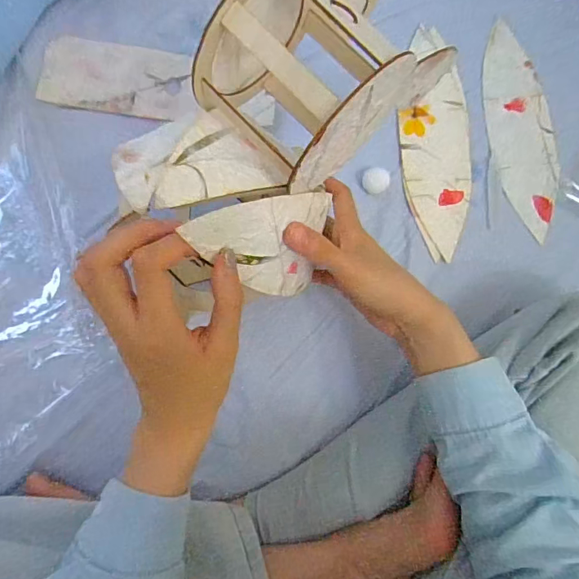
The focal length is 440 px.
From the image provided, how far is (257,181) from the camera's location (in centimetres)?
27.8

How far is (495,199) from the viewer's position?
0.518 metres

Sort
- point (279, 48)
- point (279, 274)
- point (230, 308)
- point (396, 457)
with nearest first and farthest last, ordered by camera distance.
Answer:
1. point (279, 48)
2. point (230, 308)
3. point (279, 274)
4. point (396, 457)

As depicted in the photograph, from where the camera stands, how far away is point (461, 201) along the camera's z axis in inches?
19.85

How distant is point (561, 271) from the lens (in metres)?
0.515

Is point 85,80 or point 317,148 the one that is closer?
point 317,148

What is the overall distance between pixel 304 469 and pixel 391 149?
0.364m

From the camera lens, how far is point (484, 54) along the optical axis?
53.3cm

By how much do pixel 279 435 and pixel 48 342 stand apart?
25.4 cm

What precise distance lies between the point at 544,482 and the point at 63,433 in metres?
0.417

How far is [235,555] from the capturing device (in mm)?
371

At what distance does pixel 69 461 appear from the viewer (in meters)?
0.428

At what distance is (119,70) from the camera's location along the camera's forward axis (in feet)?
1.591

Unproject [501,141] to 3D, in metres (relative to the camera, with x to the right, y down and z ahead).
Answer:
(0.255, -0.178, 0.525)

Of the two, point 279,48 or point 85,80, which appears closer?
point 279,48

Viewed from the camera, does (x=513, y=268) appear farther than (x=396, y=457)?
Yes

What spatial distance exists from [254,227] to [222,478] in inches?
11.82

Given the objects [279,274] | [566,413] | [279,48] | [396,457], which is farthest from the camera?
[396,457]

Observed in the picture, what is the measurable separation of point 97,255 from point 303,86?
0.146 meters

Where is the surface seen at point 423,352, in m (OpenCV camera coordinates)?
(0.104, 0.049, 0.341)

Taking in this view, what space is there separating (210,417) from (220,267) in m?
0.108

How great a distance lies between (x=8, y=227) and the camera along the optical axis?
0.450 metres

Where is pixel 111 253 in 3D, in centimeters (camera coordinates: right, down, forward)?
(-9.8, -2.0, 24.0)
